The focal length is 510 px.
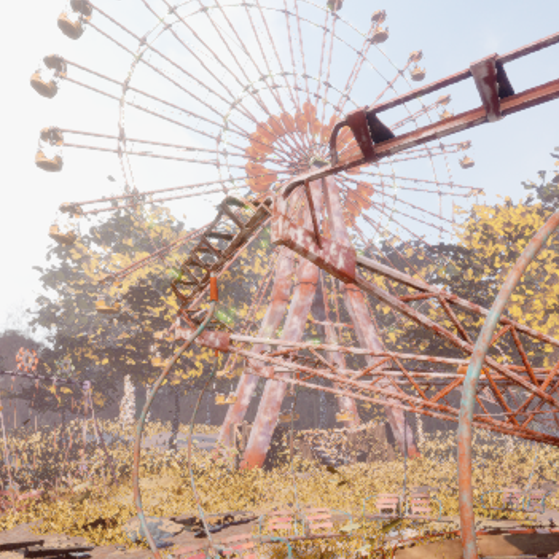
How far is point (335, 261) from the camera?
2512 mm

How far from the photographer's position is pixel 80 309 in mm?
84576

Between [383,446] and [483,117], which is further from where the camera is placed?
[383,446]

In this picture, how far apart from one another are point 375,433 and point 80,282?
58.1m

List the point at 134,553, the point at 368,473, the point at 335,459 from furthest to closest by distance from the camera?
the point at 335,459 → the point at 368,473 → the point at 134,553

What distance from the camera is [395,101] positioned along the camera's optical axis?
1994 millimetres

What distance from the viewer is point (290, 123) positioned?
4943 cm

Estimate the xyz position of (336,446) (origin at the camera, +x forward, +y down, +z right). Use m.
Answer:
(39.54, 13.68, 4.75)

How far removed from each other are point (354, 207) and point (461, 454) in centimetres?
5207

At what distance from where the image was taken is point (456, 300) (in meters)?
3.06

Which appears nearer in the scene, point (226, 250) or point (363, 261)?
point (363, 261)

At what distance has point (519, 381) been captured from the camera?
10.9ft

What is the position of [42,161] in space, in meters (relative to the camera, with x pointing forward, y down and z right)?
(40.33, -7.67, -16.11)

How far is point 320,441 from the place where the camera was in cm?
3988

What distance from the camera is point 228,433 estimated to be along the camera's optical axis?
4332cm

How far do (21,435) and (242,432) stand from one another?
109 ft

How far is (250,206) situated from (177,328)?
225 centimetres

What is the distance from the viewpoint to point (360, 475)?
35389 mm

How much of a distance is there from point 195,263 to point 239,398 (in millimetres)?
42015

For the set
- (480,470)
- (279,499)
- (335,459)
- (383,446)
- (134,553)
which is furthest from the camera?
(383,446)

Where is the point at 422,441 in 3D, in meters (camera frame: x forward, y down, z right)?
(69.38, 23.74, 21.02)

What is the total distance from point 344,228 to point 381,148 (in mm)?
44876

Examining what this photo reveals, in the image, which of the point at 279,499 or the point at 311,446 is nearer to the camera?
the point at 279,499
